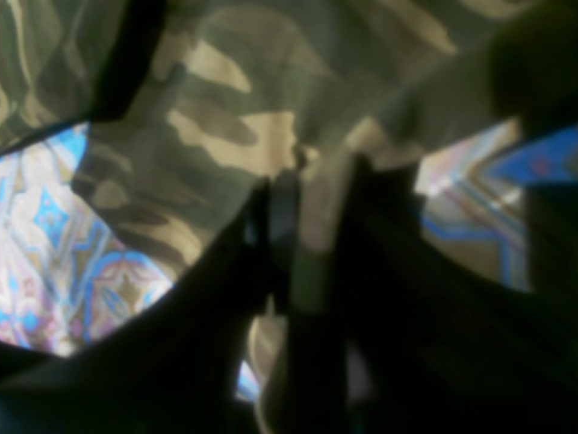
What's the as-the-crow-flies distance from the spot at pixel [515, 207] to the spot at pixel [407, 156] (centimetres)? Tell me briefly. Somewhere around 2.7 cm.
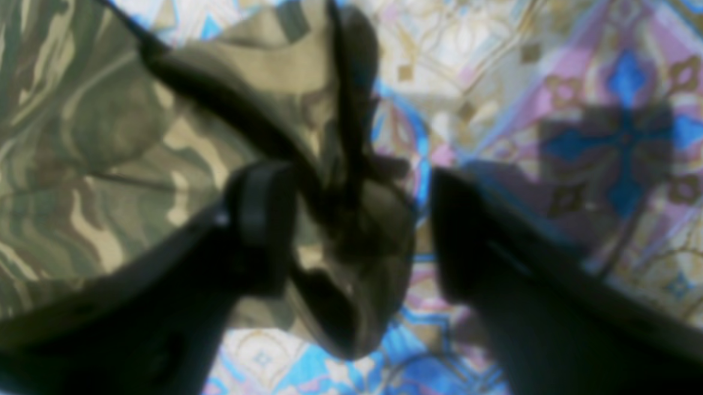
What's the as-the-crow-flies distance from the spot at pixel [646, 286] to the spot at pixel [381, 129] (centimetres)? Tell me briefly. Somewhere around 14.2 cm.
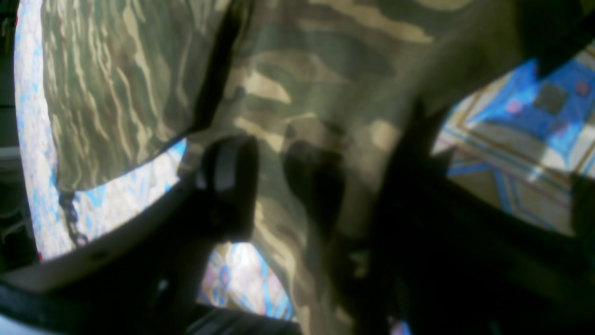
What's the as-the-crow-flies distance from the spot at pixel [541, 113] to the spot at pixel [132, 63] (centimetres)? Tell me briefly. Somewhere around 23.0 cm.
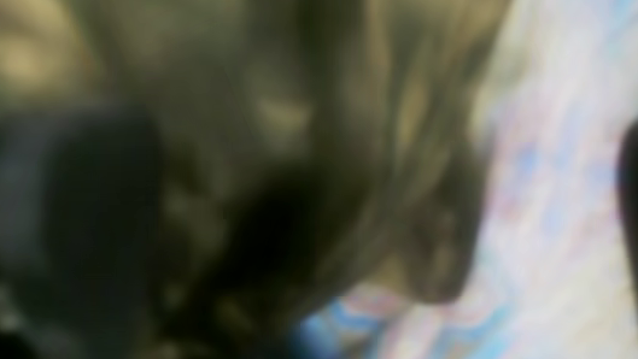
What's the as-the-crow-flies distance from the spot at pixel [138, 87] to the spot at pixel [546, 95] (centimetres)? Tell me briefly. Somewhere around 17.5 cm.
